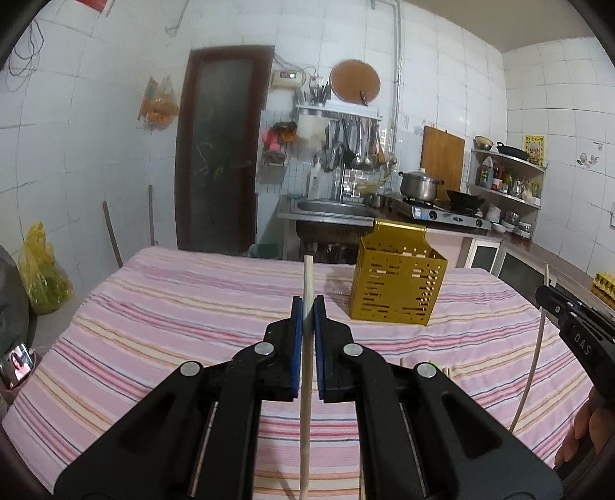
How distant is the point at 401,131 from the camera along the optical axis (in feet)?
5.030

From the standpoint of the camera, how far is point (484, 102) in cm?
145.5

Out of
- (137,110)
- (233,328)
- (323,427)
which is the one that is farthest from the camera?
(137,110)

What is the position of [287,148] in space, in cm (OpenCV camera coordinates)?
(-13.8, -66.4, 153.0)

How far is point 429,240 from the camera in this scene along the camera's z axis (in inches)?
49.95

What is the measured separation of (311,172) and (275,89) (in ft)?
2.173

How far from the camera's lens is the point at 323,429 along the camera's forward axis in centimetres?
19.9

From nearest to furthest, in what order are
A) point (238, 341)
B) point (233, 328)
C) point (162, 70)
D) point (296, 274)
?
point (238, 341)
point (233, 328)
point (296, 274)
point (162, 70)

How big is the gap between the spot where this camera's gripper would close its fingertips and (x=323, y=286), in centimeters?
37.0

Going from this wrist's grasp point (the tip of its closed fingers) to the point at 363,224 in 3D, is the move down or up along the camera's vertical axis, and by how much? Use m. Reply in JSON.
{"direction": "up", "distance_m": 0.137}

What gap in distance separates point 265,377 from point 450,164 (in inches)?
81.97

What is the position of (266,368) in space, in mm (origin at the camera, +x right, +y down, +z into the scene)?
(-13, 38, 67)

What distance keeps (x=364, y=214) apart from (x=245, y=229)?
90.2 cm

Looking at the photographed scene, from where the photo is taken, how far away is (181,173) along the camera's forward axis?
1.556 metres

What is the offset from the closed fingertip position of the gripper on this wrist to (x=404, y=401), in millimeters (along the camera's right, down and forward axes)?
(30, 13, -74)

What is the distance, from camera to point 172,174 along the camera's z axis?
1.542 m

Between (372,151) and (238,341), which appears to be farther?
(372,151)

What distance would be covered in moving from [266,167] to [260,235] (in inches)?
19.78

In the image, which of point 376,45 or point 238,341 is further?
point 376,45

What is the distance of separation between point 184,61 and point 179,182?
0.997 m

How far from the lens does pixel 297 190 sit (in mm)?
1645

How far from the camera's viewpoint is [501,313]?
0.404 m

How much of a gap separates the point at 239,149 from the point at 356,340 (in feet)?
5.110

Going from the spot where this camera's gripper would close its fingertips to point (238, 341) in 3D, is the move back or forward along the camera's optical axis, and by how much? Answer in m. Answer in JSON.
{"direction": "forward", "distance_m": 0.185}

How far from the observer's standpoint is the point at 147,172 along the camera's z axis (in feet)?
4.847

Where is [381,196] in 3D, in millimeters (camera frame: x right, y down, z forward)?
(520, -347, 1602)

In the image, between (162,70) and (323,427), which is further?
(162,70)
